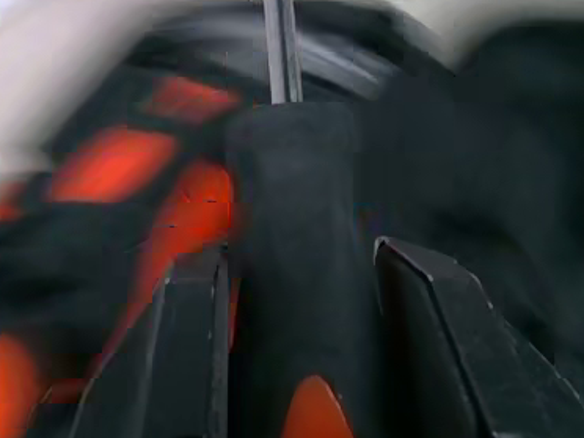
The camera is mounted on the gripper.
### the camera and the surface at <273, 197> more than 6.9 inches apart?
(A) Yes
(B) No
(B) No

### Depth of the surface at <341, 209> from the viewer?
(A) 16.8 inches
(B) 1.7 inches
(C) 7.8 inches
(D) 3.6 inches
(D) 3.6 inches

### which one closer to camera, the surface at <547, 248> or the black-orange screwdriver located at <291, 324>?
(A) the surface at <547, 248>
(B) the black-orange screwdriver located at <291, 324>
(B) the black-orange screwdriver located at <291, 324>

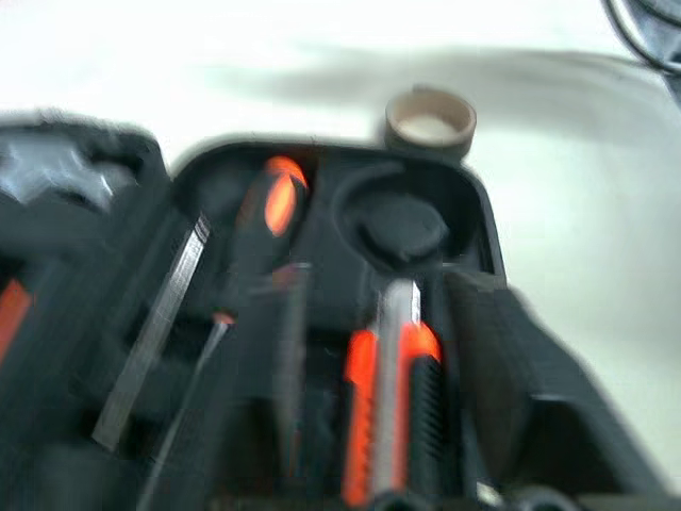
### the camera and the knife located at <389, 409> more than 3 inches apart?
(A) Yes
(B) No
(A) Yes

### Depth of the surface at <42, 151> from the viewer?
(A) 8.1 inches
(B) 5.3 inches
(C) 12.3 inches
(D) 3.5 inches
(A) 8.1 inches

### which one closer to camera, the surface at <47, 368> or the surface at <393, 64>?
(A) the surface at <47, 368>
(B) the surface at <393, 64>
(A) the surface at <47, 368>

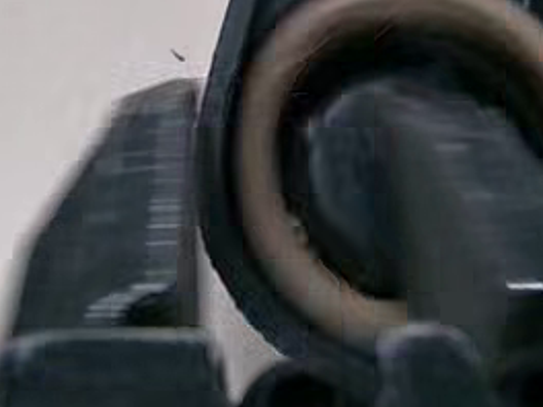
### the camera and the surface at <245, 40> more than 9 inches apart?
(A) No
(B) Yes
(A) No

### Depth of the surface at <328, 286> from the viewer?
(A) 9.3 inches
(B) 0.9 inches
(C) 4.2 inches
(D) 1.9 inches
(C) 4.2 inches

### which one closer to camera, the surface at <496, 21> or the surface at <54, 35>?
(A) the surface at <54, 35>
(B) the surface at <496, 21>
(B) the surface at <496, 21>

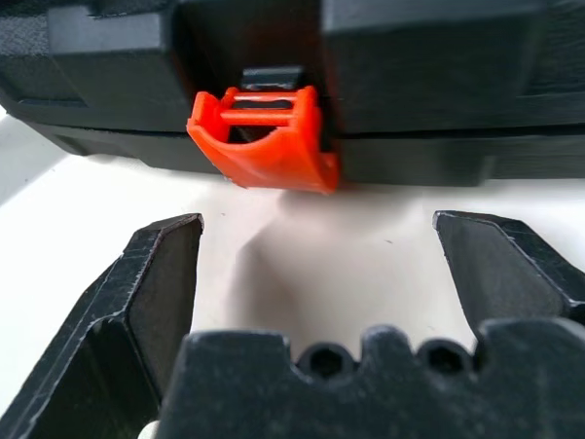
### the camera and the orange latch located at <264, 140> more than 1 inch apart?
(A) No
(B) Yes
(B) Yes

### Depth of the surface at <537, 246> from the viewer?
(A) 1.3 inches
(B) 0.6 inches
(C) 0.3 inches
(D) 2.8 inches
(D) 2.8 inches

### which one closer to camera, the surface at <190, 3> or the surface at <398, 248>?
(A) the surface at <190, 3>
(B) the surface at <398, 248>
(A) the surface at <190, 3>

